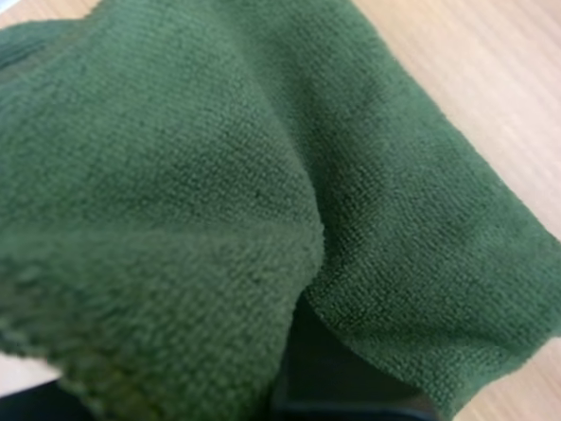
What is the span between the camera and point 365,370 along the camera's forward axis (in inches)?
2.51

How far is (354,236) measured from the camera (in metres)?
0.13

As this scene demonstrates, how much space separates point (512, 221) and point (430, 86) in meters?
0.07

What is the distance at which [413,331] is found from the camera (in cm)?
12.4

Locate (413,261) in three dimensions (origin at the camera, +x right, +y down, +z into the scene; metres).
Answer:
(0.047, 0.018, 0.128)

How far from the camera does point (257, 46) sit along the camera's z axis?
0.465 feet

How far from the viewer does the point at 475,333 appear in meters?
0.12

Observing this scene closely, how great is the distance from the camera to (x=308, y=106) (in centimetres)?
14.1

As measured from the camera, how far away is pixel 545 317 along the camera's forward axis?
0.393 ft

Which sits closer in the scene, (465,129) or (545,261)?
(545,261)

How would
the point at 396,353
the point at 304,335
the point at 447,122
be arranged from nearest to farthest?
the point at 304,335 < the point at 396,353 < the point at 447,122

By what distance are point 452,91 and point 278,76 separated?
7.9cm

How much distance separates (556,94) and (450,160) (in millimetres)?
69

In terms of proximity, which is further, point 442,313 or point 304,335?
point 442,313

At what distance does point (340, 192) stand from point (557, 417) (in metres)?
0.13

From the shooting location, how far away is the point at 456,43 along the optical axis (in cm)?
16.0

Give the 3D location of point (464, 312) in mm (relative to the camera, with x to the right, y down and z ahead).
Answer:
(63, 35, 123)

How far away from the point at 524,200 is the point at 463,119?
0.04 m

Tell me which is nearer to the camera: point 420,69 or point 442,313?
point 442,313

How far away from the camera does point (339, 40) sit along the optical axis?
13.9 cm

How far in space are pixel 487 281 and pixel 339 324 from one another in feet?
0.18

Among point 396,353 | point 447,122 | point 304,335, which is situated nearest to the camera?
point 304,335

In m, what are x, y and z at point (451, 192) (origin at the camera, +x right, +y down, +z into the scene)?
(0.064, -0.007, 0.133)
